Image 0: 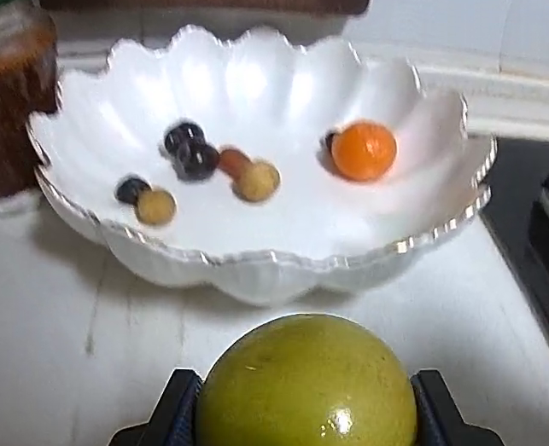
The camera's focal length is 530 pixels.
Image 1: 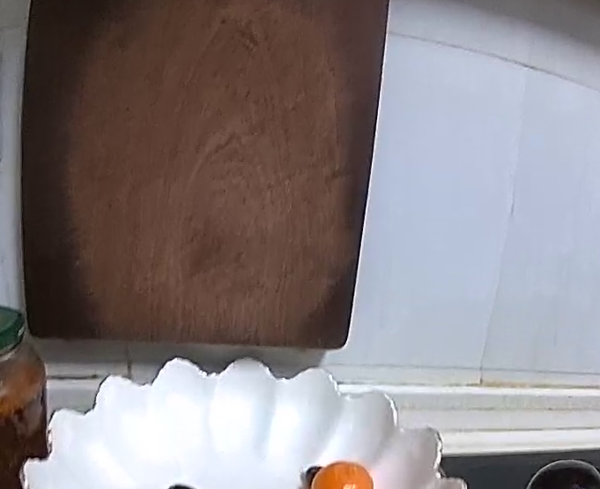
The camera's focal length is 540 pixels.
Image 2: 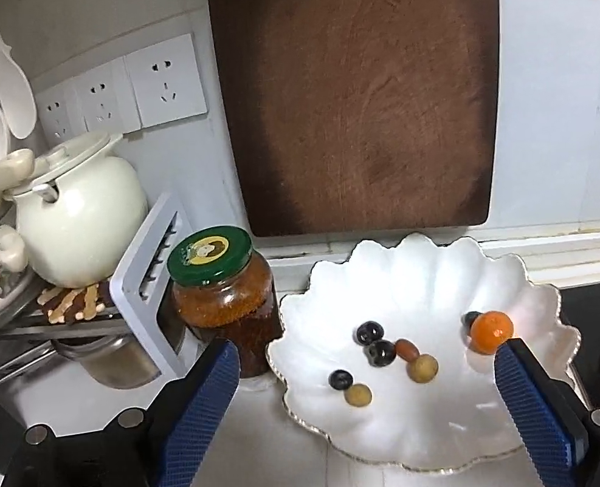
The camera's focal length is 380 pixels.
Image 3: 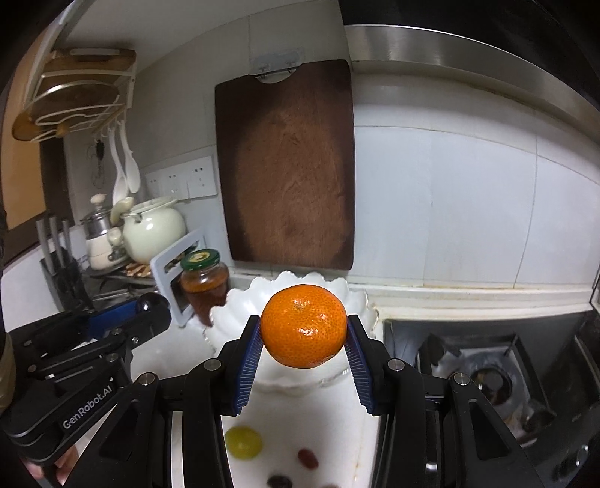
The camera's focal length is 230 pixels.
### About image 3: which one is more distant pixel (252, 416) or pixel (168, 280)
pixel (168, 280)

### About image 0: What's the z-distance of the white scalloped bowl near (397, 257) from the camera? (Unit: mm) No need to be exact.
227 mm

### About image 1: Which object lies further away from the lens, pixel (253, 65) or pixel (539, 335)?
pixel (539, 335)

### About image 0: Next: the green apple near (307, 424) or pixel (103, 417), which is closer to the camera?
the green apple near (307, 424)

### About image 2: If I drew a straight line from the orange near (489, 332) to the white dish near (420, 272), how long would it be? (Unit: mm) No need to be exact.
120 mm

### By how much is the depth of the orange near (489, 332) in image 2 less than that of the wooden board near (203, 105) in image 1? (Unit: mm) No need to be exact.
64 mm

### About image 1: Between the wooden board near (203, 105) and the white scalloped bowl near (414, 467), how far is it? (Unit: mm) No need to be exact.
305 mm

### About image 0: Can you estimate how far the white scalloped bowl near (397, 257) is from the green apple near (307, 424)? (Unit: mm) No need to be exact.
147 mm

